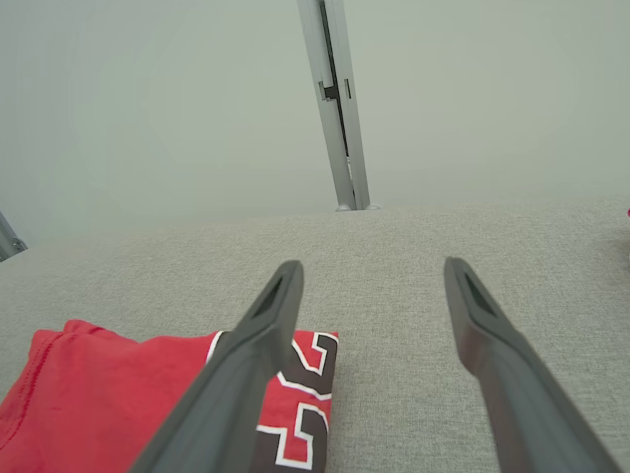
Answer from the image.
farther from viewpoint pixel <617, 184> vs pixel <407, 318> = Pixel <617, 184>
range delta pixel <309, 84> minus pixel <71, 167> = -25.8cm
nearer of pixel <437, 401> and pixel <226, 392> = Pixel <226, 392>
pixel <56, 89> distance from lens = 85.5cm
